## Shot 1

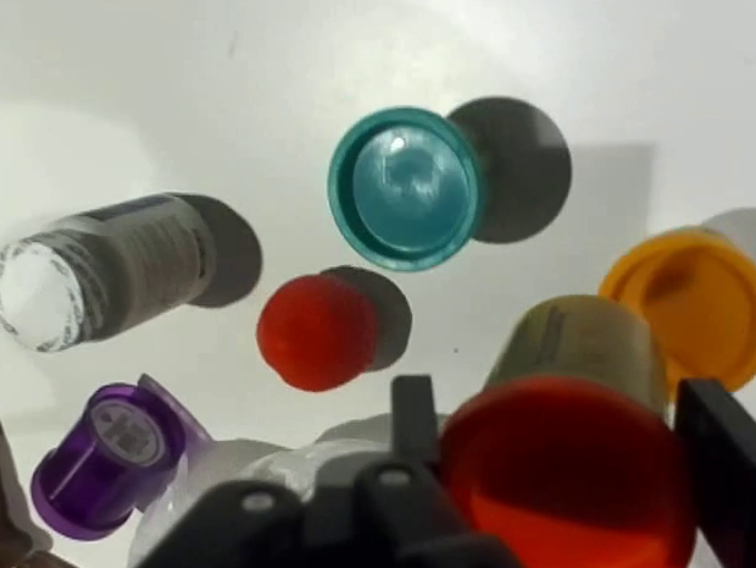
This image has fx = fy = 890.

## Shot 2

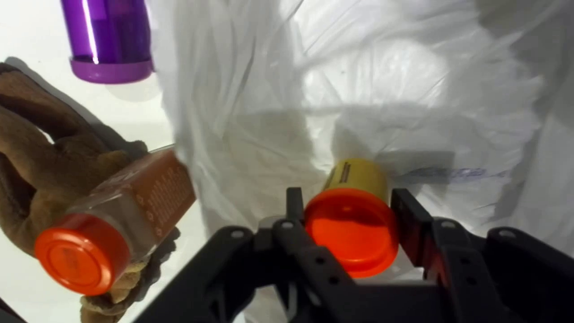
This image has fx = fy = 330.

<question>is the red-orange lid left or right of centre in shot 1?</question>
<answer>Right</answer>
